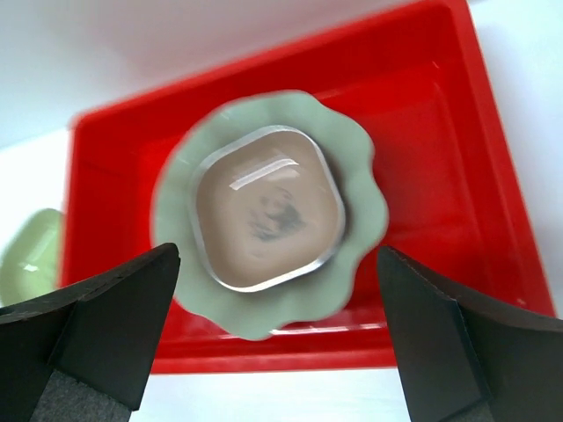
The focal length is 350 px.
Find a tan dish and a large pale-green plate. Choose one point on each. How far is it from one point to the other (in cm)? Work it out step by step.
Tan dish: pixel (265, 215), depth ≈ 35.5 cm
Large pale-green plate: pixel (361, 202), depth ≈ 29.2 cm
Gap in the image plane ≈ 8.6 cm
Depth gap = 35.5 - 29.2 = 6.3 cm
Straight-line distance = √(gap in the image plane² + depth gap²) = √(8.6² + 6.3²) = 10.7 cm
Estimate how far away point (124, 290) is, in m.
0.10
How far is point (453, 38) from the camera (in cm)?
28.5
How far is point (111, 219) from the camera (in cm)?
41.9
